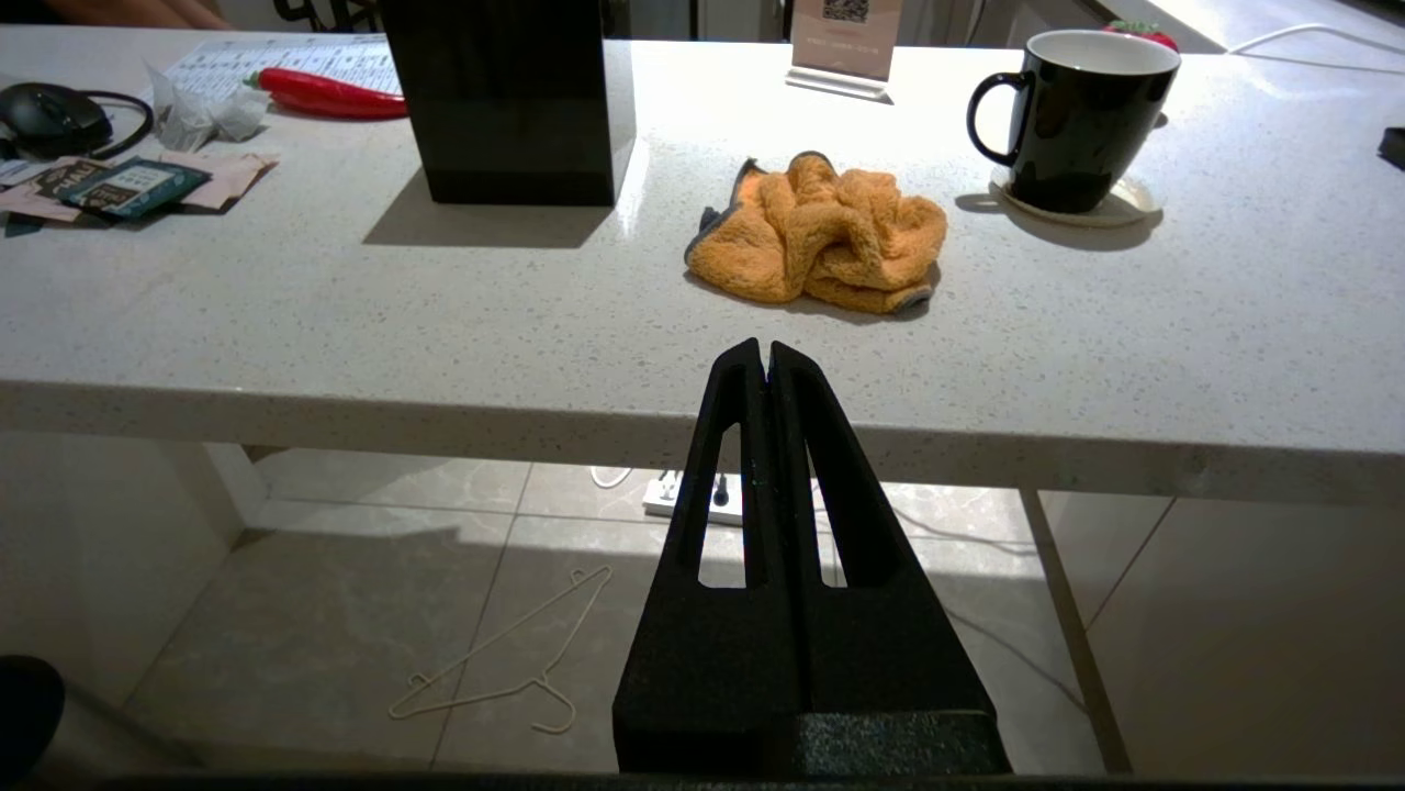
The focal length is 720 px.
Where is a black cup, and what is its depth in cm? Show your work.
Pixel: (1081, 115)
Edges: (995, 75), (1140, 147)
Size in the image = sqrt((1140 - 995)^2 + (147 - 75)^2) = 162 px
Actual size ≈ 10.6 cm
Distance from the camera = focal length * actual size / size in the image = 720 * 10.6 / 162 = 47.1 cm
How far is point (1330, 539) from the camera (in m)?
0.66
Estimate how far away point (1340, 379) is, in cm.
37.5
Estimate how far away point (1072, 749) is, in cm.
107.9
